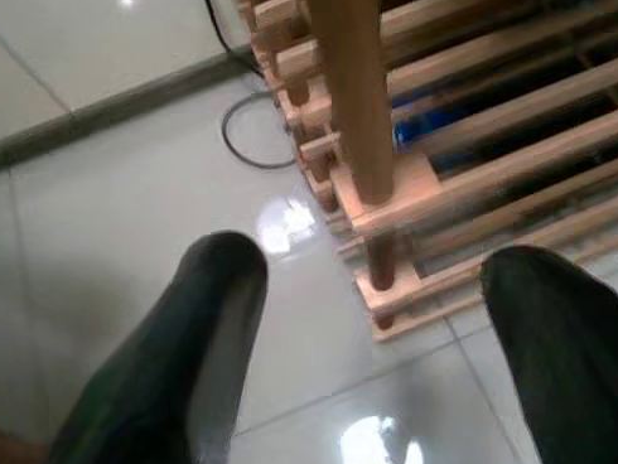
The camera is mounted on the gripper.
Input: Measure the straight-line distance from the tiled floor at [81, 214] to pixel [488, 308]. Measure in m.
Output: 0.861 metres
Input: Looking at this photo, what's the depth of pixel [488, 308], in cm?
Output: 10.5 centimetres
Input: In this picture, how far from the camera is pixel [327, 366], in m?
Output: 0.708 metres
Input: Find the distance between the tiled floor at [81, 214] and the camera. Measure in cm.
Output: 86.1 centimetres
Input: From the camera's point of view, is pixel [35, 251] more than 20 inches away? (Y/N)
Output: Y
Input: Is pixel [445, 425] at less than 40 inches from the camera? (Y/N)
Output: Y
